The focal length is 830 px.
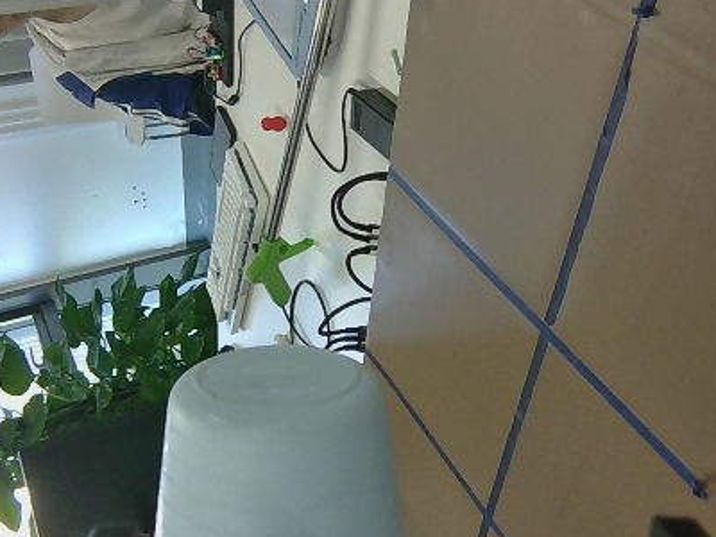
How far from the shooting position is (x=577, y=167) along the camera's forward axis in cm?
56.1

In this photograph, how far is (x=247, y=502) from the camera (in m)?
0.195

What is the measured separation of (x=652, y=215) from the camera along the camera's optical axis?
0.512m

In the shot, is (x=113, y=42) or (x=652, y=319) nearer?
(x=652, y=319)

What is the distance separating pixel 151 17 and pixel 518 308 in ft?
3.677

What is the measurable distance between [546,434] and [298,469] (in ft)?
1.671

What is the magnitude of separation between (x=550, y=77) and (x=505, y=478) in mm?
361

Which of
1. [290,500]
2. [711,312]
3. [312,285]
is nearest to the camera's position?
[290,500]

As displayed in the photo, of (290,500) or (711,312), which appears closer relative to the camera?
(290,500)

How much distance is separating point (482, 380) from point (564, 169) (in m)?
0.235

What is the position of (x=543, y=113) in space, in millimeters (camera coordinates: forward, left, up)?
(576, -128, 107)

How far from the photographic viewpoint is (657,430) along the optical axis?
1.830 feet

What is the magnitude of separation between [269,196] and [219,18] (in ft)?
0.933

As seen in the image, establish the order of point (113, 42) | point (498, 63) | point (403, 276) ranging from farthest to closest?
point (113, 42)
point (403, 276)
point (498, 63)

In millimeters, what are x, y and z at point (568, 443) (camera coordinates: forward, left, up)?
(648, -160, -133)

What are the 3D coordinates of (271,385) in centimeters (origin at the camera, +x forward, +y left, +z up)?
(21.1, 2.2, -3.0)

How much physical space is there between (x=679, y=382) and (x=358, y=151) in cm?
53.1

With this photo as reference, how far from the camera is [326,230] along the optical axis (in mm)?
1111

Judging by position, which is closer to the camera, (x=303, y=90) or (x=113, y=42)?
(x=303, y=90)

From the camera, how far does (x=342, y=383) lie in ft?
0.698

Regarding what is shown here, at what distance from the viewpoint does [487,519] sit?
792 millimetres

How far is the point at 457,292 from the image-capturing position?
2.416 feet

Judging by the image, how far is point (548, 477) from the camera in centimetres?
68.4
